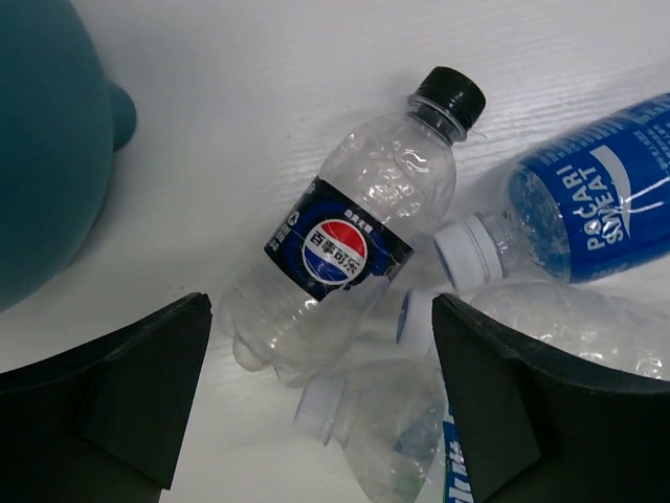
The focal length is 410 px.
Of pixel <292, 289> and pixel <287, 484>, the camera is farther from pixel <287, 484>.
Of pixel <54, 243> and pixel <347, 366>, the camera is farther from pixel <347, 366>.
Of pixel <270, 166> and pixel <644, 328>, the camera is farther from pixel <270, 166>.
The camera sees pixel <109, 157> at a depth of twenty centimetres.
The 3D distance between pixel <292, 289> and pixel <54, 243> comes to eleven centimetres.
